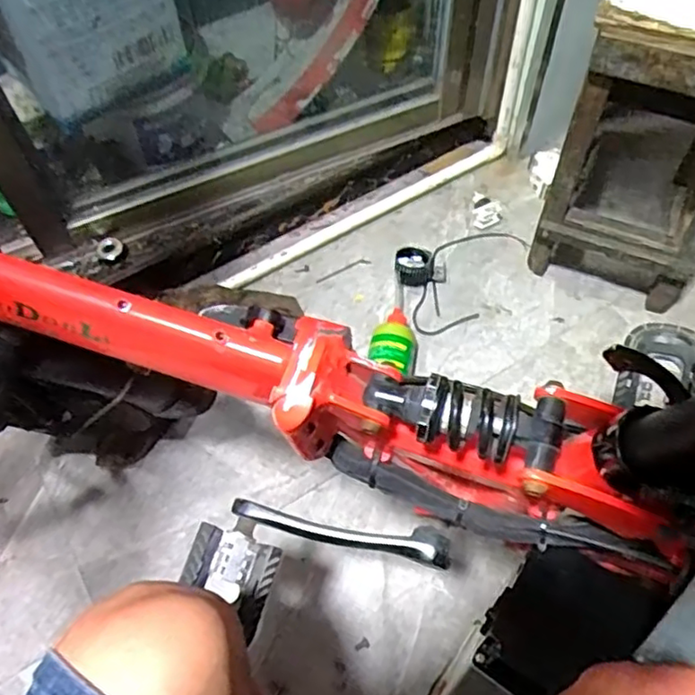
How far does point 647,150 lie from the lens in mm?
1038

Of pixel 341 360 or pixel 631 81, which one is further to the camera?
pixel 631 81

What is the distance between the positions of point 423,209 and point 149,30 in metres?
0.480

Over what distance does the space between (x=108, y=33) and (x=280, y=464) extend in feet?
1.862

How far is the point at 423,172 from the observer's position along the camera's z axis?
110.0 centimetres

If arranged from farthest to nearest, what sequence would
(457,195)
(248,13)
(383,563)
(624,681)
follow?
(248,13)
(457,195)
(383,563)
(624,681)

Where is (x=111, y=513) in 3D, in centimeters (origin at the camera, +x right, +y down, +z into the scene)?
(-29.4, 20.7, 81.4)

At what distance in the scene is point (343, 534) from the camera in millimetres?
527

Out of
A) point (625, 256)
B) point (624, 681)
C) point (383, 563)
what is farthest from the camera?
point (625, 256)

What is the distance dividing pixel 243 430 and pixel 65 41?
513 mm

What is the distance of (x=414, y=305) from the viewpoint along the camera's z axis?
3.162ft

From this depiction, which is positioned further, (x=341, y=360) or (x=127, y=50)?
(x=127, y=50)

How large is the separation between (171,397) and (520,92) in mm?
729

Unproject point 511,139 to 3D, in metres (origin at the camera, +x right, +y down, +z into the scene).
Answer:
(0.273, -0.345, 1.081)

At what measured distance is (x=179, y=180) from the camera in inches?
38.51

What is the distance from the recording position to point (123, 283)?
0.907 meters

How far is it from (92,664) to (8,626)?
51.7 centimetres

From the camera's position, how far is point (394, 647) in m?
0.725

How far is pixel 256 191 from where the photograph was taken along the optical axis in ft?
3.243

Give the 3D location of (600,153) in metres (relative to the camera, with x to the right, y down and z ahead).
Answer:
(0.411, -0.315, 1.058)

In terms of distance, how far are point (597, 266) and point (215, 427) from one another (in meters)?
0.620

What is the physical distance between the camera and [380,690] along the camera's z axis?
0.708 metres

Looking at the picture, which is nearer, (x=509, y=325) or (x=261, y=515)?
(x=261, y=515)
